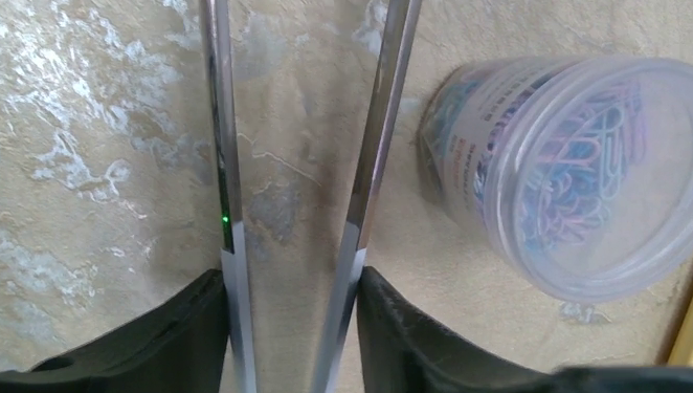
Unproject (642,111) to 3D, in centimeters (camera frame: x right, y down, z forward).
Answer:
(7.2, -2.1, 11.5)

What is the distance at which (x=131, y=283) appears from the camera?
0.141m

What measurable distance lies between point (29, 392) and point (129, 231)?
0.103m

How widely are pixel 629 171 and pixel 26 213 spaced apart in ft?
0.554

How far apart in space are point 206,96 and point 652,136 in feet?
0.389

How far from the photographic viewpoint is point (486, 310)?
0.594 ft

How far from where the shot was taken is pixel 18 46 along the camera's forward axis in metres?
0.112

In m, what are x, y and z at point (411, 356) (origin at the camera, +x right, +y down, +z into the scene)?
(0.011, 0.028, 0.078)

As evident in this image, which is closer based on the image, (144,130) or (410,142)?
(144,130)

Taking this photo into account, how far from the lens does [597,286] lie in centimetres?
11.6

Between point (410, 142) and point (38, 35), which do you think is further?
point (410, 142)

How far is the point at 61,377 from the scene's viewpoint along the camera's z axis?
54 mm

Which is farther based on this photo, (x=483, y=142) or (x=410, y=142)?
(x=410, y=142)

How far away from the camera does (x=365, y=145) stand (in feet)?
0.468

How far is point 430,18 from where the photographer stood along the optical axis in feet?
0.450

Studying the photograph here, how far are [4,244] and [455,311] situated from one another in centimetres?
15.7

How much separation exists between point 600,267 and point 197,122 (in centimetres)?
11.6

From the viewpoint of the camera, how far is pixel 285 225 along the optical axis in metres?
0.148

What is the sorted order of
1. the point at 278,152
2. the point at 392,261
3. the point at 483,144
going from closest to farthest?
the point at 483,144, the point at 278,152, the point at 392,261

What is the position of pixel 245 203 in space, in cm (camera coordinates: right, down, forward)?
(-3.2, 0.2, 14.2)

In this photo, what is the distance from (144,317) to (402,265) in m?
0.095

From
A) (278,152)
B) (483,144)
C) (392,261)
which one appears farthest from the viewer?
(392,261)

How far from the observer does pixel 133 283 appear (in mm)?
142
